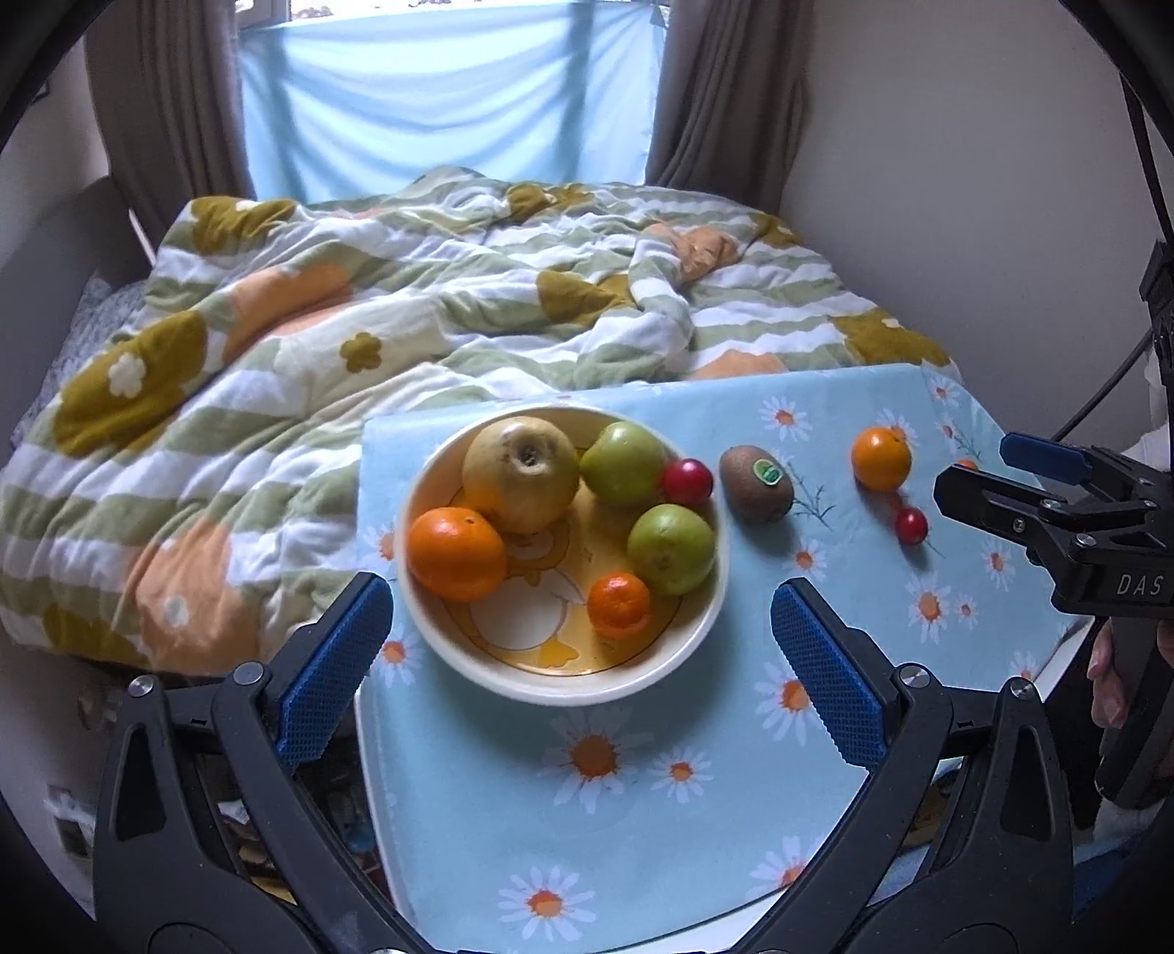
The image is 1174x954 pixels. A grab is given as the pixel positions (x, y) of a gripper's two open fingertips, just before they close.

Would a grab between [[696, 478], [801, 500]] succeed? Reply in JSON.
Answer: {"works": true}

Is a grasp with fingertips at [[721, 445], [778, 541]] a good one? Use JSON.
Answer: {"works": true}

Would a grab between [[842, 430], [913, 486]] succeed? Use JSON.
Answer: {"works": true}

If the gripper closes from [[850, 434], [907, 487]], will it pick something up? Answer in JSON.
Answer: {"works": true}

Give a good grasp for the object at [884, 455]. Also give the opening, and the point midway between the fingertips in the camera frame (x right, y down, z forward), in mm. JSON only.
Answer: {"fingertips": [[859, 429], [896, 506]], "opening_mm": 84, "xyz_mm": [256, 15, 334]}

